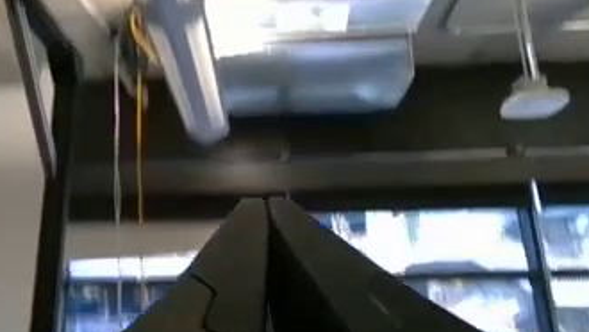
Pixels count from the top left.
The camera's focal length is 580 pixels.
Query: How far off is point (x=534, y=186) from whoever took this picture? Tell me briefly.
Result: Close to 4.49m.
Query: What's the camera depth reading for point (x=493, y=125)? Tell me briefly.
Result: 4.51m, roughly.
Query: i need the depth for point (x=538, y=141)
Tell me briefly.
Result: 4.48m.
Query: camera to point (x=134, y=91) distance pls
Tell me briefly.
Result: Depth: 4.46m.
Query: Depth reading at point (x=456, y=116)? Tell me briefly.
Result: It's about 4.54m away.
